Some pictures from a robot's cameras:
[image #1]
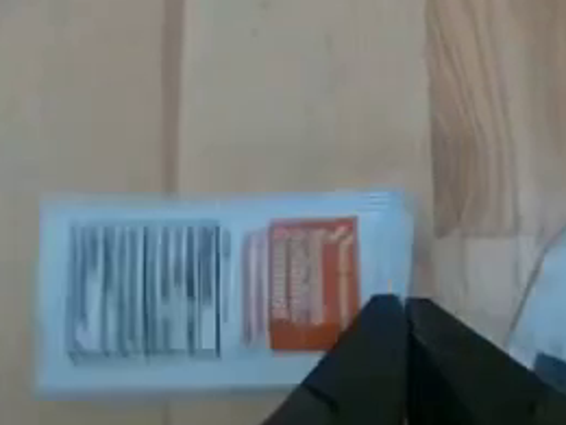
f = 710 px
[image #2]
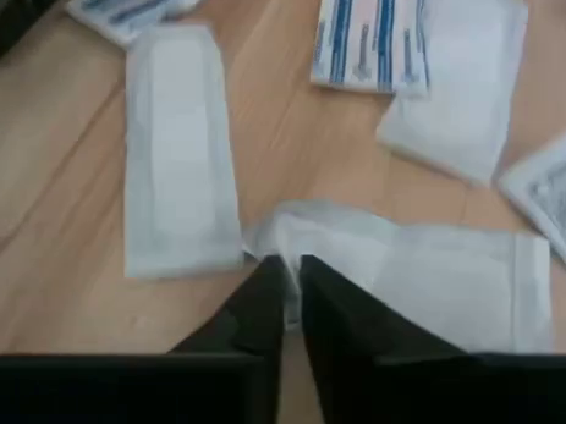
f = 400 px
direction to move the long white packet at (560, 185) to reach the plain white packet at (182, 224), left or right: left
